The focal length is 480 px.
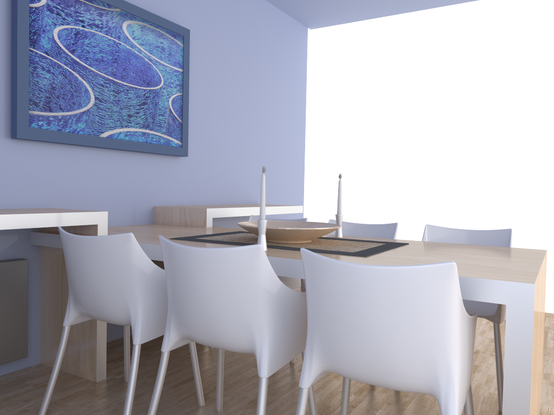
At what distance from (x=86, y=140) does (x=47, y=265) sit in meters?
0.72

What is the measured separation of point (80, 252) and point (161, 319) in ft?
1.35

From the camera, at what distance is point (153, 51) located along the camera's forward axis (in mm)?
3125

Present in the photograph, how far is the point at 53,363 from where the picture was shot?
99.7 inches

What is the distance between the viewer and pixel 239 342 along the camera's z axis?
1573 mm

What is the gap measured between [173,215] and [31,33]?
4.35 feet

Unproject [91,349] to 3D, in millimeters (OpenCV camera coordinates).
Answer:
(-919, 705, 2373)

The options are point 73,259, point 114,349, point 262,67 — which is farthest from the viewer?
point 262,67

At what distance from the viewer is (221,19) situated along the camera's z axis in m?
3.82

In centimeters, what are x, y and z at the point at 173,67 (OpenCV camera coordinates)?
(-71, -96, 329)

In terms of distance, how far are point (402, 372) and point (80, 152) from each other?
222 centimetres

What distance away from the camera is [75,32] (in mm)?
2630

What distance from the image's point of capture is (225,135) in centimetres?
393

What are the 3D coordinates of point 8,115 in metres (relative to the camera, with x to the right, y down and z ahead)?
(-1.34, -0.46, 2.40)

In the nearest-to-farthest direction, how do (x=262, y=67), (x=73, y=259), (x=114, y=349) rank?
(x=73, y=259)
(x=114, y=349)
(x=262, y=67)

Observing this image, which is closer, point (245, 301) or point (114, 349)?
point (245, 301)

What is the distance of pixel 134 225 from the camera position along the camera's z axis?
10.1 ft

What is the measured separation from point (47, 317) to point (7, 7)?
1.59 meters

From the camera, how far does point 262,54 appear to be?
4.34 meters

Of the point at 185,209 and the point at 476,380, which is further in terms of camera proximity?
the point at 185,209

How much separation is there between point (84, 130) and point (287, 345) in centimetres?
179

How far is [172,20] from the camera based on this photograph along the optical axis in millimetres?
3359

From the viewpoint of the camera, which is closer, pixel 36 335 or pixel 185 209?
pixel 36 335
